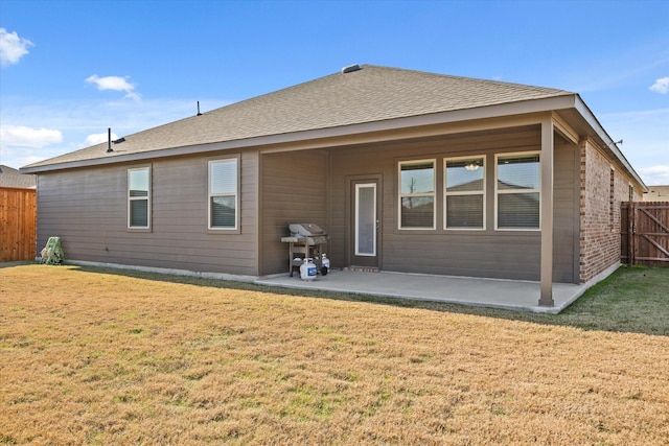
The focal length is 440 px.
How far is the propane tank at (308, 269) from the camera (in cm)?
766.8
